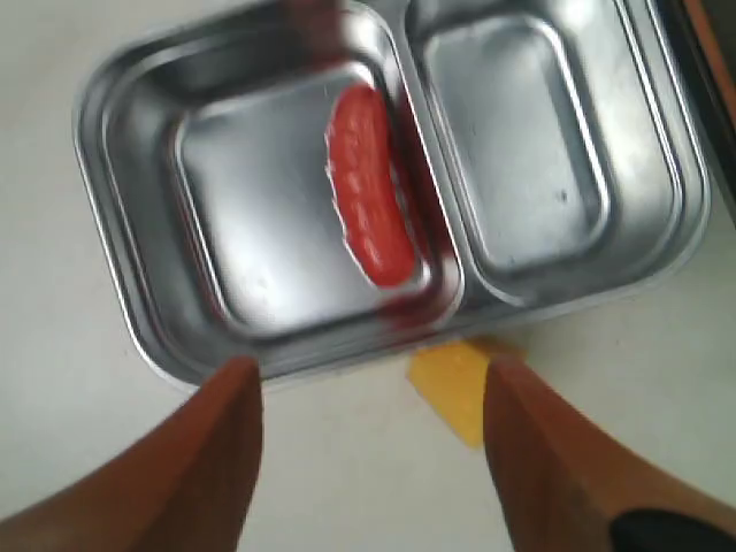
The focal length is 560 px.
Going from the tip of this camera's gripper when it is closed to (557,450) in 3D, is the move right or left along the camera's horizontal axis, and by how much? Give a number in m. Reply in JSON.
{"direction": "right", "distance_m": 0.026}

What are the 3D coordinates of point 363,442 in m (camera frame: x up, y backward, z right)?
(-0.093, -0.273, -0.001)

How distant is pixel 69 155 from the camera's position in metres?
0.283

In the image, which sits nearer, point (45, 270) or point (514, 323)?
point (514, 323)

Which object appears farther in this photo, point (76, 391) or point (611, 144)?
point (76, 391)

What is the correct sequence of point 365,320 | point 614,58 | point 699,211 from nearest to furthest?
point 699,211 → point 614,58 → point 365,320

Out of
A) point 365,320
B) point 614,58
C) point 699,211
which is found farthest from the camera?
point 365,320

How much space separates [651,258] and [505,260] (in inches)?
2.61

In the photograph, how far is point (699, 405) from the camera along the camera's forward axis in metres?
0.265

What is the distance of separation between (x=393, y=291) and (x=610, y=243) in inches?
3.94

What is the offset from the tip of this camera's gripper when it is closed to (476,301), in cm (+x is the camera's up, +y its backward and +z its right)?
(1.1, -10.4, 4.2)

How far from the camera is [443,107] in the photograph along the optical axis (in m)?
0.269

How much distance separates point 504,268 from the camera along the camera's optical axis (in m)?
0.268

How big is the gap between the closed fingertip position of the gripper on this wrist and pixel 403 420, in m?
0.161

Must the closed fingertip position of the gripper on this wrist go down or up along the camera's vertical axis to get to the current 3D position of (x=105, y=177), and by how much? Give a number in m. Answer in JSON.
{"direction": "up", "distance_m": 0.060}

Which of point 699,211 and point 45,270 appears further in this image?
point 45,270

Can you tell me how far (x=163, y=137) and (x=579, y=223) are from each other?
0.660ft

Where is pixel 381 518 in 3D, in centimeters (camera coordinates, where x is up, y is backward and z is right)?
(-12.8, -27.3, 0.7)

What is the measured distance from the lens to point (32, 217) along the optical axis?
0.931 feet

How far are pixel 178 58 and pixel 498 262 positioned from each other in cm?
16.6

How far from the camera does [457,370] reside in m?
0.248

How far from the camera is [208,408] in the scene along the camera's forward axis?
0.093 m

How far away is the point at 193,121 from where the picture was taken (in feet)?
0.908

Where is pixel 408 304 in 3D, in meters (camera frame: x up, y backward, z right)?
(-0.026, -0.267, 0.020)

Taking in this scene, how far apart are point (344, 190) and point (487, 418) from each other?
0.150m

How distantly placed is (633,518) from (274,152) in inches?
9.32

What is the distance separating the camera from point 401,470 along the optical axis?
0.272 meters
